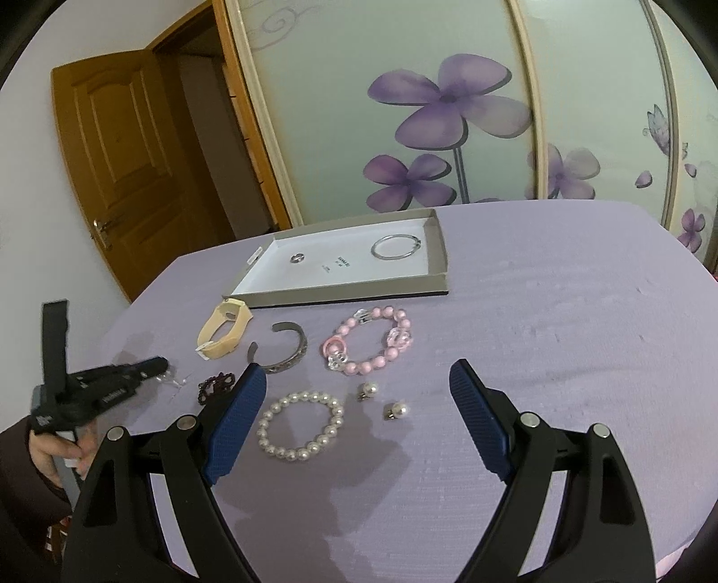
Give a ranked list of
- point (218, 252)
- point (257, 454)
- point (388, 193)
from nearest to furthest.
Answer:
point (257, 454) → point (218, 252) → point (388, 193)

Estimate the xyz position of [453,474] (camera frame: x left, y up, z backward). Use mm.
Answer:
(-62, -120, -145)

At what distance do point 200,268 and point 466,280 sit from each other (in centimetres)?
52.8

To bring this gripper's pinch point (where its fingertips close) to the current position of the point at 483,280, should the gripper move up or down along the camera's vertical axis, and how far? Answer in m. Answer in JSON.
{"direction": "up", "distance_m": 0.049}

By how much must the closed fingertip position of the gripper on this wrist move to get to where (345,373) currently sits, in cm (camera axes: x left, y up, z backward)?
(1.2, -3.6, -10.8)

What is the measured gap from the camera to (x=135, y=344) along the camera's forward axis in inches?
14.04

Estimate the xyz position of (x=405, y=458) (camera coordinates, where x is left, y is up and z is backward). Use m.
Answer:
(-0.032, -0.114, -0.164)

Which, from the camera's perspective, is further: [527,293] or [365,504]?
[527,293]

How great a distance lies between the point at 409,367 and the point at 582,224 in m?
0.391

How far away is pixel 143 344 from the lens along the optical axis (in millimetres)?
349

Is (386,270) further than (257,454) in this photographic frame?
Yes

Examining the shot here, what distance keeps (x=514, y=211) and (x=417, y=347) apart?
33.7cm

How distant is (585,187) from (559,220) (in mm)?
623

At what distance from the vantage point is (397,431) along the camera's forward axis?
18.2cm

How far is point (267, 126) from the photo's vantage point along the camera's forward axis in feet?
2.321

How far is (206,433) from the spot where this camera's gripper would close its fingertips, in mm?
79

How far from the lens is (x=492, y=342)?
0.734 ft

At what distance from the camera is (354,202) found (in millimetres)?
851

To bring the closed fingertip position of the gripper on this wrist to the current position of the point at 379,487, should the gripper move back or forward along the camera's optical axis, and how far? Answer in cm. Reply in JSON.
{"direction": "forward", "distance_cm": 2.0}

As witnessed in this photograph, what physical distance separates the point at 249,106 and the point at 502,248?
2.635 ft

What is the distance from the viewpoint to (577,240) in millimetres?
309

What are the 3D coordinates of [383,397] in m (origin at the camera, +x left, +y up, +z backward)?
(-0.019, -0.084, -0.209)

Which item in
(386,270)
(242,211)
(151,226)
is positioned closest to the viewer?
(386,270)

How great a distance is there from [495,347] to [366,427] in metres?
0.128

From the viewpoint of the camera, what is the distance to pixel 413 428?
0.181m

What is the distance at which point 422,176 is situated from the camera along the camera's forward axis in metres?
0.765

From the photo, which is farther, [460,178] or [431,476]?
[460,178]
